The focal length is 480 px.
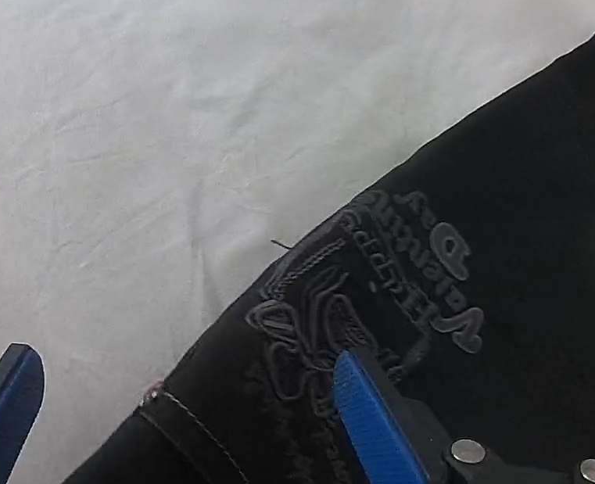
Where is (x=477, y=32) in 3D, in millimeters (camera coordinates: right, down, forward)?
(102, -108, 229)

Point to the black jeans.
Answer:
(476, 364)

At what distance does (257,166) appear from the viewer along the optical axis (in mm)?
175

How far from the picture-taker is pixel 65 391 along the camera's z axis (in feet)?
0.46

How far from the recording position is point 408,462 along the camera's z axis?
0.08 metres

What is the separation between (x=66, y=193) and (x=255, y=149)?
7.2cm

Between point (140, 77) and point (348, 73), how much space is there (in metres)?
0.09

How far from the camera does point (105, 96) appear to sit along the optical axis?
16.9 centimetres

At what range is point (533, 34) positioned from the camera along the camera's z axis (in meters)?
0.24

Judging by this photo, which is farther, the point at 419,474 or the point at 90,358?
the point at 90,358

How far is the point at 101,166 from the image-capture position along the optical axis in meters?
0.16

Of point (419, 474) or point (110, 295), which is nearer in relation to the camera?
point (419, 474)

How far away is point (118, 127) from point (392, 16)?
142 mm

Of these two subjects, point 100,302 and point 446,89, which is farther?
point 446,89

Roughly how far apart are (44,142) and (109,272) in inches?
2.27

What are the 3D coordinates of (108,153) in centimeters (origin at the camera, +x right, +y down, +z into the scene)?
(-6.9, -3.3, 16.5)

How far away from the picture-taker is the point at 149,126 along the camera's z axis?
0.17 metres

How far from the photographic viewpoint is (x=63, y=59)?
0.552ft
